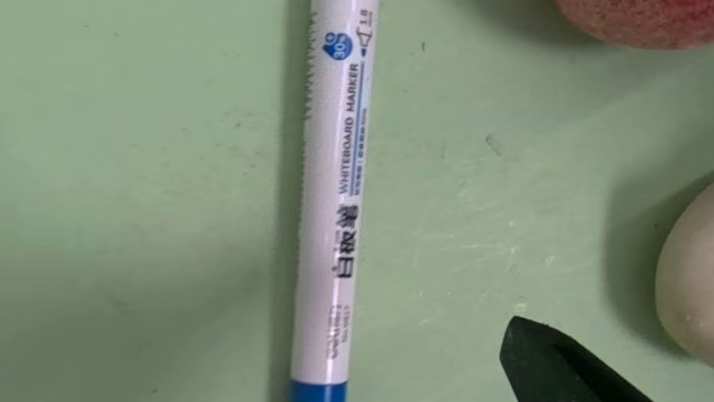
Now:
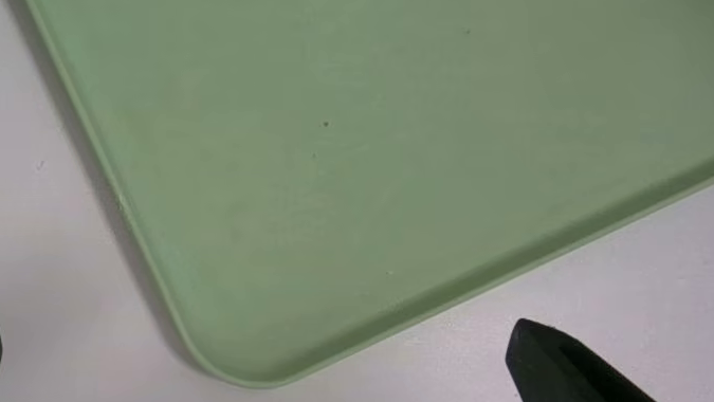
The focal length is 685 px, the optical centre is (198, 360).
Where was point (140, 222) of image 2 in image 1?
out of view
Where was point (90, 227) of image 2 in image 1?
out of view
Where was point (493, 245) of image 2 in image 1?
out of view
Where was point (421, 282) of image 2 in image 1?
out of view
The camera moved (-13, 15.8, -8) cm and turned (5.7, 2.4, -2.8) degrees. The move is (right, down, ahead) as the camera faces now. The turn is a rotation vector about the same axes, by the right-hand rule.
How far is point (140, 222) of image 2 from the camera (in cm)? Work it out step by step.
In image 1: out of view, so can't triangulate
Depth ≈ 27.2 cm
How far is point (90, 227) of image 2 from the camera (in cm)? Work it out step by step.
In image 1: out of view, so can't triangulate
Depth ≈ 27.2 cm
